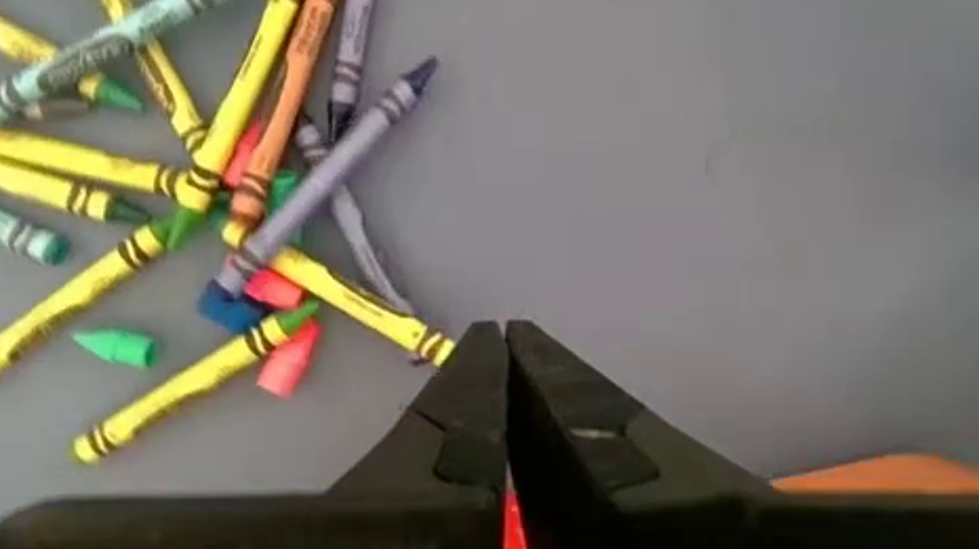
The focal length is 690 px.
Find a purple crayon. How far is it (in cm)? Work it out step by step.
Location: (278, 228)
Edge pixels: (220, 288), (436, 61)
Size in pixels = sqrt((436 - 220)**2 + (288 - 61)**2) = 313 px
Actual size ~ 9.3 cm
Depth = focal length * actual size / size in pixels = 690 * 9.3 / 313 = 20.5 cm
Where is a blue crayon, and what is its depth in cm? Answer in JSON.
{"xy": [53, 74], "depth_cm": 19.0}
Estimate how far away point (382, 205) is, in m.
0.210
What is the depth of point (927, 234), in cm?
21.4
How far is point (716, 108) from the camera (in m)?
0.209
